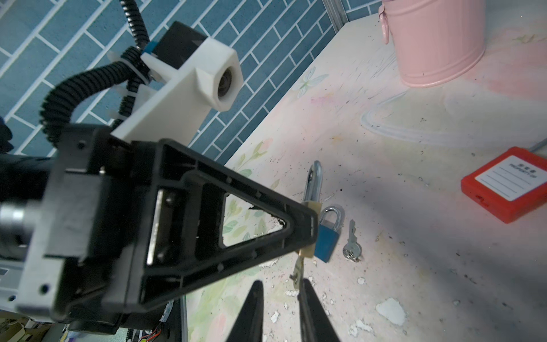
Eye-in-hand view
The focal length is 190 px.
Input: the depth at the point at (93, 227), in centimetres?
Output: That's 6.5 cm.
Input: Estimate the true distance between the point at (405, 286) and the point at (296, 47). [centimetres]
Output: They're about 62.7 cm apart.
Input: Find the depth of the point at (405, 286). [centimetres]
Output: The point at (405, 286) sits about 17.0 cm away.
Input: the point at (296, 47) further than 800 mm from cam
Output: no
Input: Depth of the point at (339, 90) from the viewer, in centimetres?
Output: Somewhere near 39.5 cm.
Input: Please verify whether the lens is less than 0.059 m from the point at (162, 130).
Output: no
